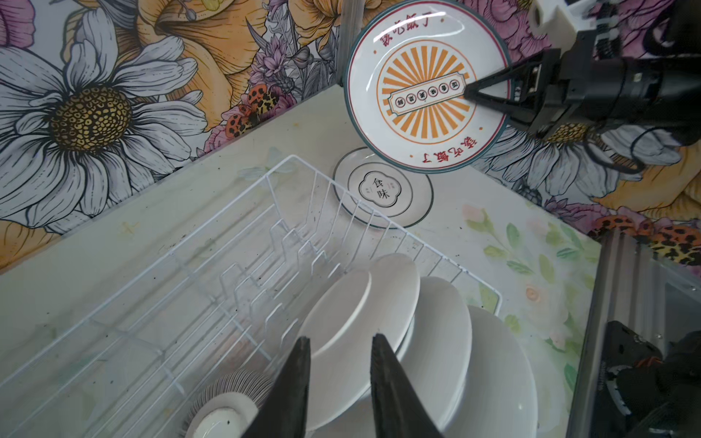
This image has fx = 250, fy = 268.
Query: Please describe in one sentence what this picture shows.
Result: A robotic gripper holds a decorated plate above a table with a white wire dish rack containing several white dishes, in front of a colourful floral backdrop.
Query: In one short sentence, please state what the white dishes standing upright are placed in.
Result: The white dishes are in a white wire rack.
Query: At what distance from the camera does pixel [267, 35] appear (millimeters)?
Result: 479 mm
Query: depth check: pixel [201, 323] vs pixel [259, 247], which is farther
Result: pixel [259, 247]
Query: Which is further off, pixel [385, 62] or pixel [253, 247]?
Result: pixel [253, 247]
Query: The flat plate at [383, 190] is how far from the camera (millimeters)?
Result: 498 mm
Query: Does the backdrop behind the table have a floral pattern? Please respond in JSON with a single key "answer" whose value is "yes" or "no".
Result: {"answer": "yes"}
